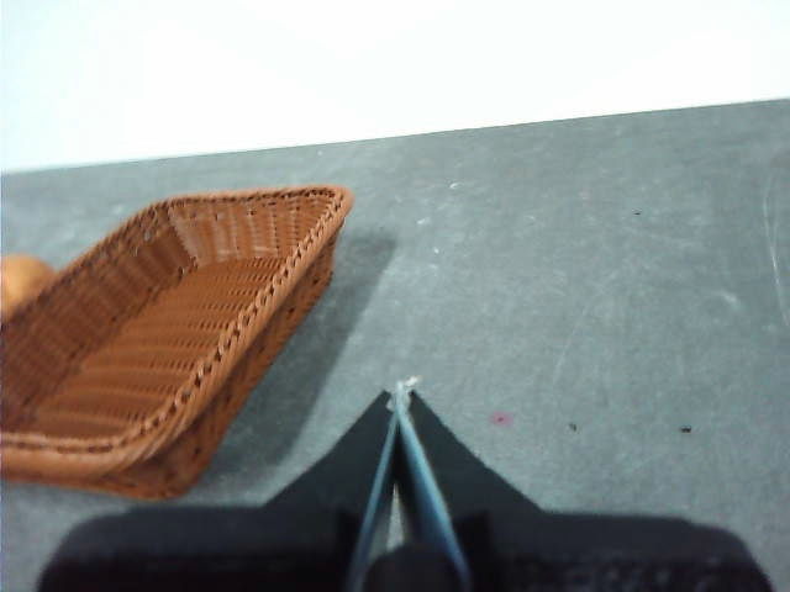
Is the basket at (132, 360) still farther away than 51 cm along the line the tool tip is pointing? No
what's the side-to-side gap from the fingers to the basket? Estimate: 18.8 cm left.
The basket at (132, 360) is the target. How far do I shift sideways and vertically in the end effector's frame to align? It's 18.8 cm left and 11.1 cm down in the gripper's frame.
